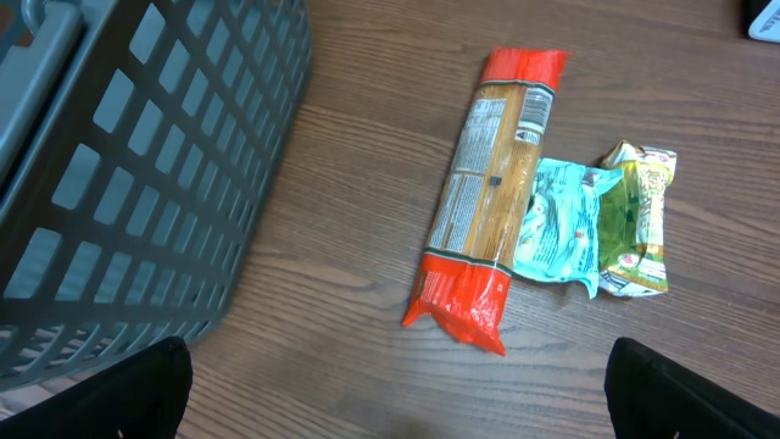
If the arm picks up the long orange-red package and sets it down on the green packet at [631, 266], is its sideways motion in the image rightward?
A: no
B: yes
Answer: B
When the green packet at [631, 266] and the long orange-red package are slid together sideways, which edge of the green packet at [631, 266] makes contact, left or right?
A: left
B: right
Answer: A
